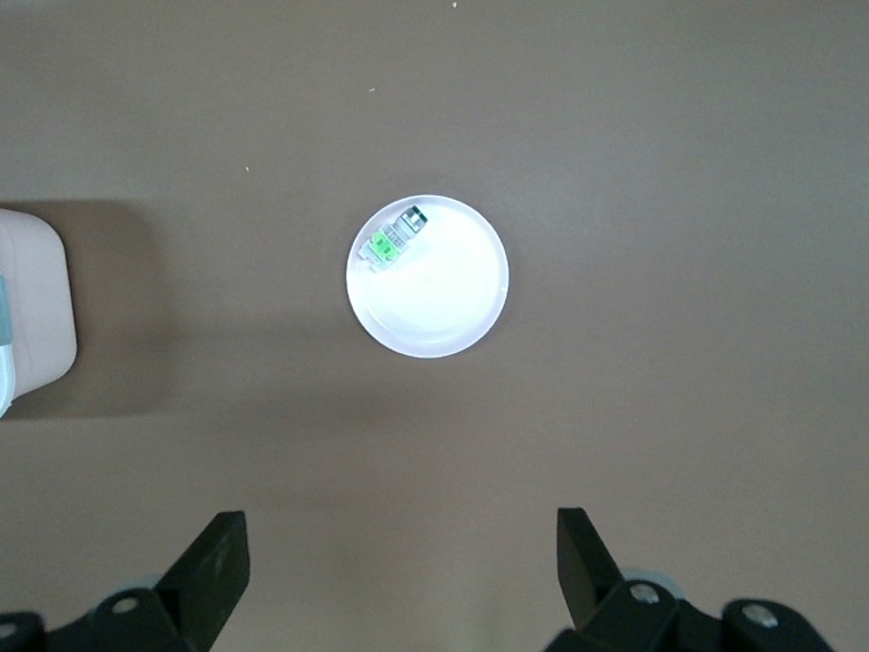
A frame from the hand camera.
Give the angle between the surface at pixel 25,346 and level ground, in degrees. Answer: 79 deg
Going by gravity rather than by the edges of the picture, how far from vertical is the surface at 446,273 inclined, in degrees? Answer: 89 deg
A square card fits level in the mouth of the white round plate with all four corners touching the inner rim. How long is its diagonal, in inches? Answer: 6.8 inches
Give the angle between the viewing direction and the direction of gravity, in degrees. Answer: 8 deg
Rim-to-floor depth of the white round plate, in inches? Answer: 0.5 inches
